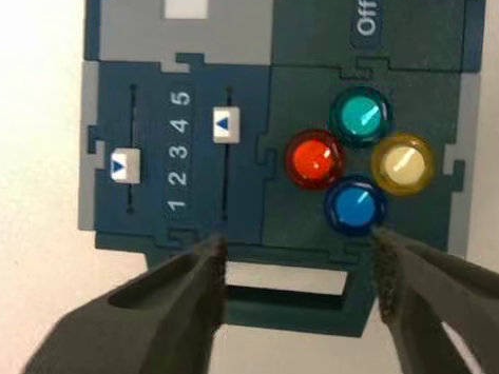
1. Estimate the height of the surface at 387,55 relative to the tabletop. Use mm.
Its height is 87 mm.
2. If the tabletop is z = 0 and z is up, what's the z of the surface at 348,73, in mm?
It's 87 mm up.
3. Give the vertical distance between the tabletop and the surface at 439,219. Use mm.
Its height is 87 mm.
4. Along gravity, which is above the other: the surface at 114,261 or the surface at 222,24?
The surface at 222,24 is higher.
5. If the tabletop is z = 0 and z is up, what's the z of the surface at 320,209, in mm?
Its height is 88 mm.
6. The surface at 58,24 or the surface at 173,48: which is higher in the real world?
It's the surface at 173,48.
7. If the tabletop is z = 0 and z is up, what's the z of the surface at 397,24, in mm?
Its height is 87 mm.
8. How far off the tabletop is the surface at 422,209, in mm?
It's 88 mm up.
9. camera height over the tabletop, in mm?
It's 338 mm up.
